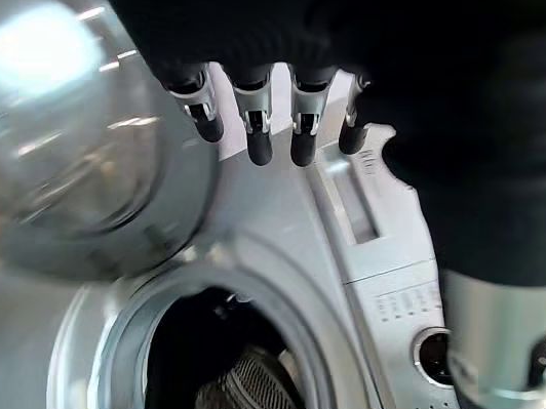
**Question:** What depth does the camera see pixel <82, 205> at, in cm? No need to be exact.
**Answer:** I'd estimate 37 cm.

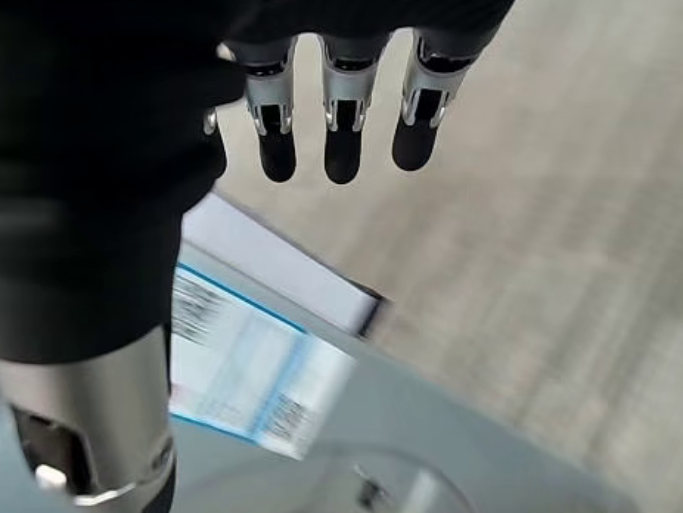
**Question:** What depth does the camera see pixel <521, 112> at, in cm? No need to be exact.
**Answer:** I'd estimate 93 cm.

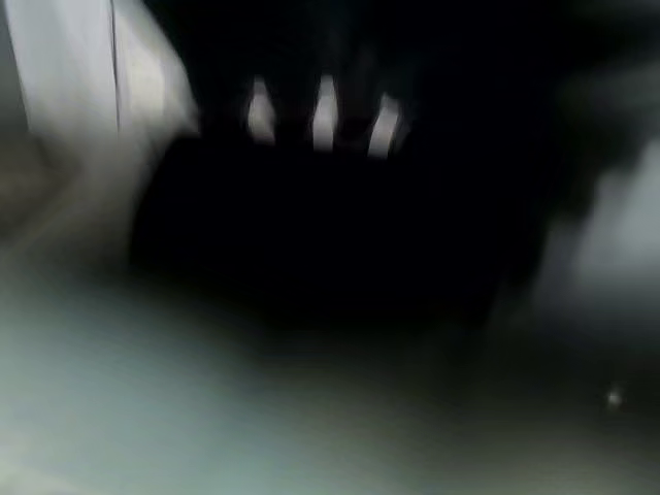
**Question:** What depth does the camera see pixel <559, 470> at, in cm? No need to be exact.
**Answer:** I'd estimate 16 cm.

